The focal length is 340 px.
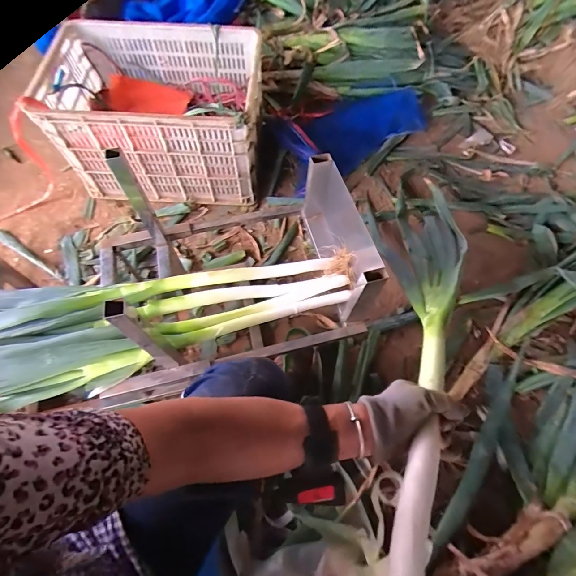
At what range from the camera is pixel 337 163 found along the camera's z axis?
3.790 feet

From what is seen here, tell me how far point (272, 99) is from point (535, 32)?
954 millimetres

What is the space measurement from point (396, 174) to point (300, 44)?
0.517m

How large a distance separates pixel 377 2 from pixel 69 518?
61.68 inches

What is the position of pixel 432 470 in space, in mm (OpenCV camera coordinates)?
(143, 180, 338)

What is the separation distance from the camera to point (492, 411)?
0.746 meters

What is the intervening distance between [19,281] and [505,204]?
128.1cm

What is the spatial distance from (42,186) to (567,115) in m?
1.751

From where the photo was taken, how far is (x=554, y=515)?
2.000 feet

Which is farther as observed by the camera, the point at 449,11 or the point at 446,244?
the point at 449,11

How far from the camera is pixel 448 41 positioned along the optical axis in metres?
1.180

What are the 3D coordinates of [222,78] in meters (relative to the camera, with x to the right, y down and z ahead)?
(-0.186, -0.594, 0.970)

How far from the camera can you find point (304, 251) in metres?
0.948

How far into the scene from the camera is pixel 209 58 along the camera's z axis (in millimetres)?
921

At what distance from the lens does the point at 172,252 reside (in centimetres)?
75.7

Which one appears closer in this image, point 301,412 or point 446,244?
point 301,412

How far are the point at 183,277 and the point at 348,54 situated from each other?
910 millimetres

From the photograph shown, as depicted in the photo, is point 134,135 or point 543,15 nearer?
point 134,135

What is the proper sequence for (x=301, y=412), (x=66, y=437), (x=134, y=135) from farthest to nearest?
(x=134, y=135), (x=301, y=412), (x=66, y=437)

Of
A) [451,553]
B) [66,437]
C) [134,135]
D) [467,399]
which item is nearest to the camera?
[66,437]

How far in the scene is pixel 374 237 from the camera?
3.167 ft

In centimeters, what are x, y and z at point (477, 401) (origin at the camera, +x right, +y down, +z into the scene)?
(41.8, 25.1, 75.4)

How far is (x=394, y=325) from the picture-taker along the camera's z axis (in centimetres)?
83.5
